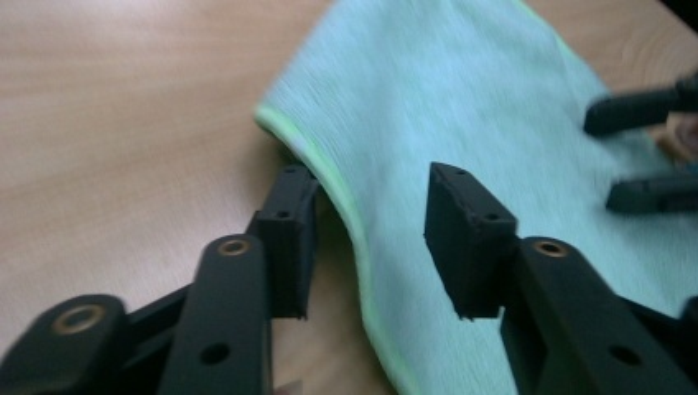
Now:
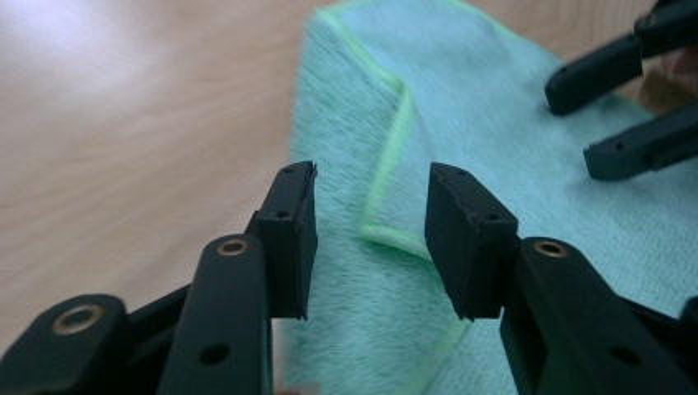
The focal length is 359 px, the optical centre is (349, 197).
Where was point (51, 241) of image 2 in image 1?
[251, 54]
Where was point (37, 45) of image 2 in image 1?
out of view
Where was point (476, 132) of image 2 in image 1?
[558, 107]
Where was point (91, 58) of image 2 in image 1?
out of view
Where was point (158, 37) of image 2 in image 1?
out of view
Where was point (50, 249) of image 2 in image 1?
[250, 59]
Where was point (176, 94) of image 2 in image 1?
out of view
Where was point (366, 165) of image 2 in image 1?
[487, 93]
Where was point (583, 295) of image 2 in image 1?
on the gripper
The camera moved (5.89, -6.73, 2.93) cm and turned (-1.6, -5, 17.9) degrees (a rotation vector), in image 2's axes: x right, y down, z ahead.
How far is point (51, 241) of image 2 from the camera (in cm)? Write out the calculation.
In image 1: (251, 54)
Lens distortion: small
Without the rotation = (251, 54) rotated by (1.6, 5, -17.9) degrees = (243, 78)
Shift in x = 243 - 51 = 192 px
Pixels from centre = 243 - 349 = -106 px
Depth = (focal length * move right - pixels from centre * move ahead) / shift = (359 * 5.89 - (-106) * 2.93) / 192 = (2114.51 - (-310.58)) / 192 = 2425.09 / 192 = 12.6 cm
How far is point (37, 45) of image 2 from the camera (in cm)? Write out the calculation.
In image 1: out of view, so can't triangulate
Depth: about 17.0 cm
